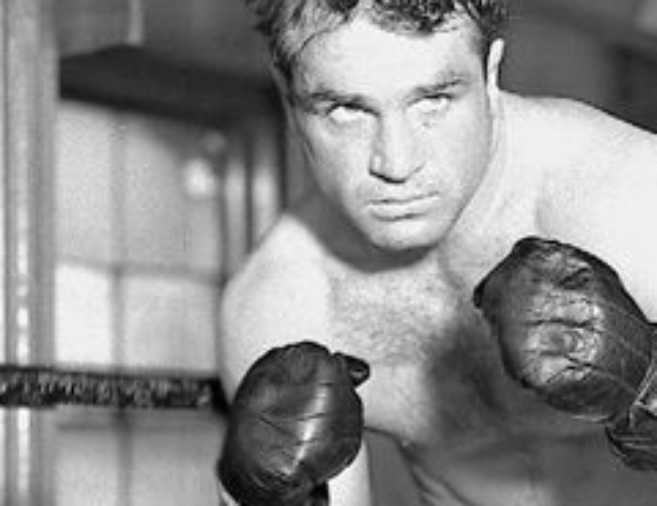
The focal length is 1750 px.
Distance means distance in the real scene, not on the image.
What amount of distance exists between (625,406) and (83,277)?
2.98 m

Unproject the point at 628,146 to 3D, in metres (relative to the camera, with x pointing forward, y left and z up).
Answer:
(1.36, -0.23, 0.08)

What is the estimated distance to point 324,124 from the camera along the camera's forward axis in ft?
4.08

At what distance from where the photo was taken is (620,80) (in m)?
3.63

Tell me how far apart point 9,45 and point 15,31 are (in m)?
0.02

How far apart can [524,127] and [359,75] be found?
0.24 m

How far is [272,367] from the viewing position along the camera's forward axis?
1.27m

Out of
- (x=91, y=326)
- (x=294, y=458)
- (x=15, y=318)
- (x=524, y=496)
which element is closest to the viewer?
(x=294, y=458)

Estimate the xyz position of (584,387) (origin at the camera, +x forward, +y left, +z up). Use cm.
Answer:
(113, -17, -9)

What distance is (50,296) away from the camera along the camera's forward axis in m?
2.18

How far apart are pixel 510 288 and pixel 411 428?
1.18ft

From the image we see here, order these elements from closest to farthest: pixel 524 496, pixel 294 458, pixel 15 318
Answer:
pixel 294 458, pixel 524 496, pixel 15 318

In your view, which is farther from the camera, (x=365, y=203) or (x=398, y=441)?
(x=398, y=441)

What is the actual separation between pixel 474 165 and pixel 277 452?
0.25 metres

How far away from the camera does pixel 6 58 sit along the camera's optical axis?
216cm

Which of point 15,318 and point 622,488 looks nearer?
point 622,488

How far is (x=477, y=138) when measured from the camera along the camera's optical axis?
49.4 inches

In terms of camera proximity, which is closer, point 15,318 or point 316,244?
point 316,244

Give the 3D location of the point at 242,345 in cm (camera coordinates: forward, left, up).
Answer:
(148, 7, -8)

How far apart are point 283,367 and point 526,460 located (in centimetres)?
30

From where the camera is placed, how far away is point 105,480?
423cm

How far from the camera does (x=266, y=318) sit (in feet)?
4.83

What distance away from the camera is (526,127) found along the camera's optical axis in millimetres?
1411
